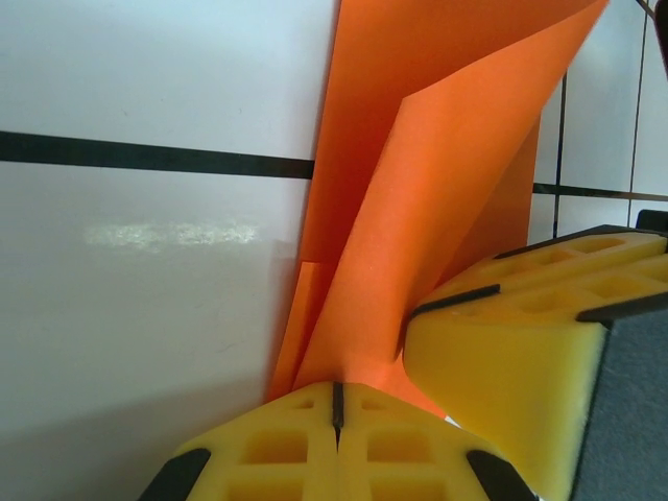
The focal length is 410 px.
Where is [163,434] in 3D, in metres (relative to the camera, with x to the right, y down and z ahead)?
(-0.030, 0.032, 0.073)

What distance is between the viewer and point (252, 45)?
7.7 centimetres

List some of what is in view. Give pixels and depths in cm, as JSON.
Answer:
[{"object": "paper", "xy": [418, 157], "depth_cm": 8.3}]

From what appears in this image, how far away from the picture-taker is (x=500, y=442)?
79mm

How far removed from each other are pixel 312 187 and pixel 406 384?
0.179 ft

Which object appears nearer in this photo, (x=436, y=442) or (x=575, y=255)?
(x=436, y=442)

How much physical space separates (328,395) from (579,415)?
4.5 cm

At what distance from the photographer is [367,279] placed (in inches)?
3.44

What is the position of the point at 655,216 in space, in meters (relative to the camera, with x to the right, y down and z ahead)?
(0.100, -0.011, 0.126)

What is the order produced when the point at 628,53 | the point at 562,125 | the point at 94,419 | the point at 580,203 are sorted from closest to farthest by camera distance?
the point at 94,419 → the point at 562,125 → the point at 580,203 → the point at 628,53

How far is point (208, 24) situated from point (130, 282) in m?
0.046

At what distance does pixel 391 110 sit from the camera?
98 millimetres

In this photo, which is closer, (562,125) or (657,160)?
(562,125)

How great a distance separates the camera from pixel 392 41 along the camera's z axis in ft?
0.318

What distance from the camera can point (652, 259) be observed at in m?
0.088

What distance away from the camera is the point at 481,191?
0.330ft

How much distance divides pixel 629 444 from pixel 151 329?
8.3cm

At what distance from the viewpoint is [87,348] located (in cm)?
6.4
